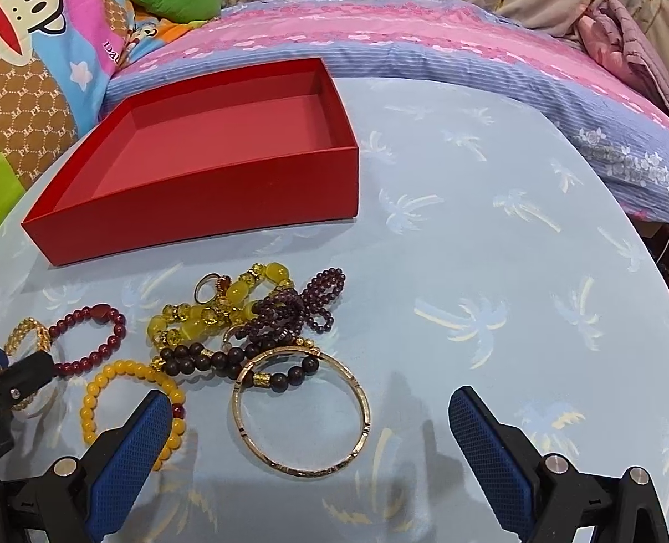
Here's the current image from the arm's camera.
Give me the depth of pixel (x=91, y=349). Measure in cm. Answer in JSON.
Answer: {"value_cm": 16.2}
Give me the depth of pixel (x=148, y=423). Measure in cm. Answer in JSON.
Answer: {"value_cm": 8.3}
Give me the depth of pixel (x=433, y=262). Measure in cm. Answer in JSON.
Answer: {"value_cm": 19.2}
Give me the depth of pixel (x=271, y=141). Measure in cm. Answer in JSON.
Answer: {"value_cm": 29.2}
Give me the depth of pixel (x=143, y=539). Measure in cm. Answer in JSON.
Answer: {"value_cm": 9.8}
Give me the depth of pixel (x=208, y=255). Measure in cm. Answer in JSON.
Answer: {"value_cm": 20.3}
